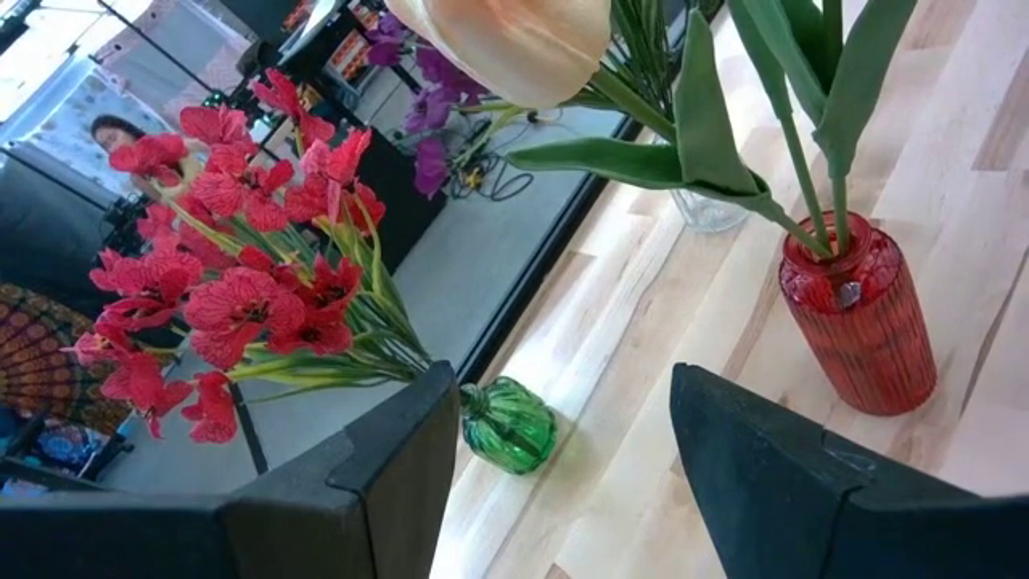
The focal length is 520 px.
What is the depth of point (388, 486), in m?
0.065
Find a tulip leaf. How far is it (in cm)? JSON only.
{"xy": [877, 31], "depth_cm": 14.0}
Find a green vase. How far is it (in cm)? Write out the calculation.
Location: (508, 425)
Edge pixels: (506, 376), (511, 471)
Size in the image = sqrt((511 - 506)^2 + (471 - 376)^2) = 95 px
Actual size ≈ 7.6 cm
Depth = focal length * actual size / size in the image = 520 * 7.6 / 95 = 41.6 cm
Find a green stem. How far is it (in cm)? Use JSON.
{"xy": [812, 206], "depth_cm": 22.5}
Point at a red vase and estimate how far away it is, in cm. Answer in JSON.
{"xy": [852, 298], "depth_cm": 22.8}
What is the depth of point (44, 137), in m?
2.898
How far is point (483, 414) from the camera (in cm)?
40.8
